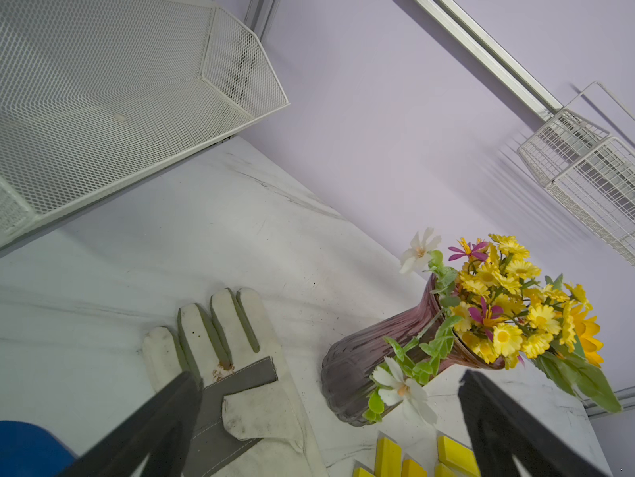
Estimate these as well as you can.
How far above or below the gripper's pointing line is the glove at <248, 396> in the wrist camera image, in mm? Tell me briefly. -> Roughly 202mm down.
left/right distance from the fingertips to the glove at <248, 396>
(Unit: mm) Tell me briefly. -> For the glove at <248, 396>: 97mm to the left.
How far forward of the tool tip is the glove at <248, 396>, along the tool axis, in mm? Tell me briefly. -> Close to 132mm.
